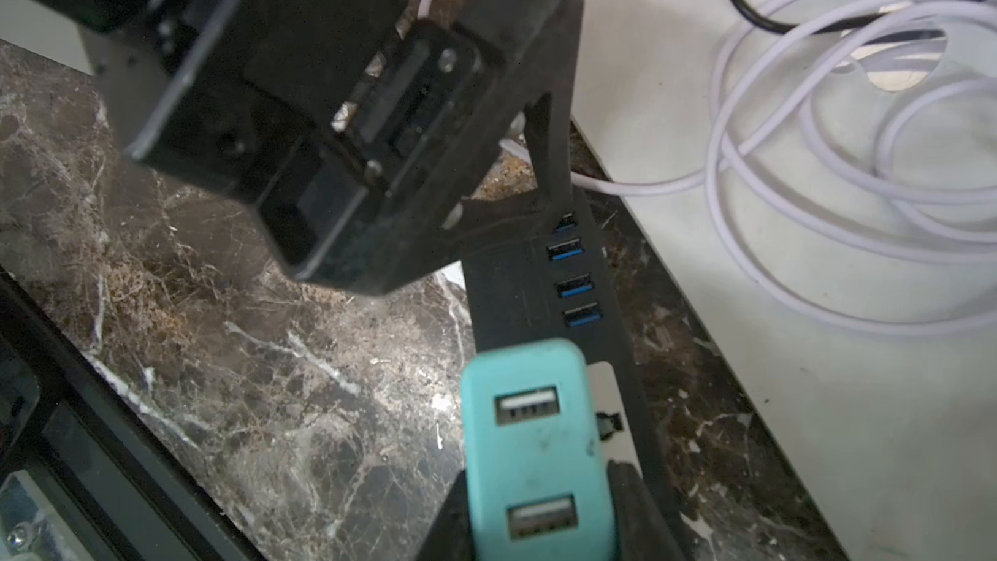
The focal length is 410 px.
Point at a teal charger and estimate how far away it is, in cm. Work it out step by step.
Location: (539, 491)
Edge pixels: (467, 480), (601, 459)
Span in pixels = sqrt((601 - 467)**2 + (480 - 459)**2) = 136 px
Physical span ~ 2.4 cm
Distance from the camera = focal length * physical span / span in pixels = 410 * 2.4 / 136 = 7.2 cm
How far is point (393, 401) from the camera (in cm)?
18.5
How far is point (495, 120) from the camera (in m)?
0.08
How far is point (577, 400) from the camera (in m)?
0.08
